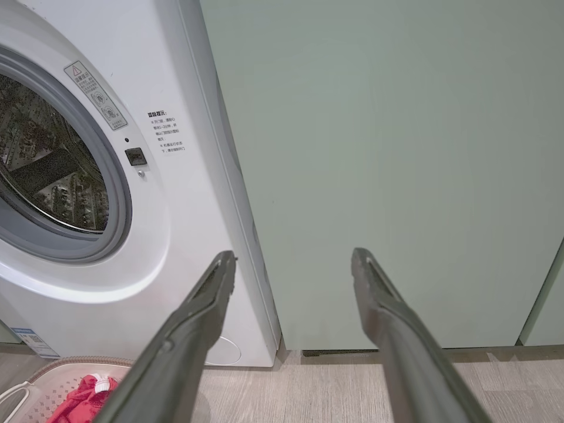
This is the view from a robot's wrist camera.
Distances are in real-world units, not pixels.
how far between the spot at pixel (x=321, y=244) and the spot at pixel (x=123, y=220)
Reply in plain English.
Answer:
That's roughly 303 millimeters.
From the camera, how far is the spot at pixel (x=170, y=234)? Reply in plain English.
Answer:
The depth is 418 millimeters.
How far back from the lens is the spot at pixel (x=321, y=244)? Reply in plain English.
Answer:
I'd say 405 millimeters.
From the spot at pixel (x=8, y=201), how far is the spot at pixel (x=389, y=16)? Reply in plain English.
Answer:
~688 millimeters
Depth check: which is nearer the camera, the spot at pixel (x=123, y=220) or the spot at pixel (x=8, y=201)? Reply in plain English.
Answer:
The spot at pixel (x=123, y=220) is closest.
For this image, determine the depth of the spot at pixel (x=259, y=282). Reply in plain English.
Answer:
That's 467 millimeters.
Which is nearest the camera out of the spot at pixel (x=93, y=252) and the spot at pixel (x=389, y=16)? Reply in plain English.
Answer:
The closer one is the spot at pixel (x=389, y=16).
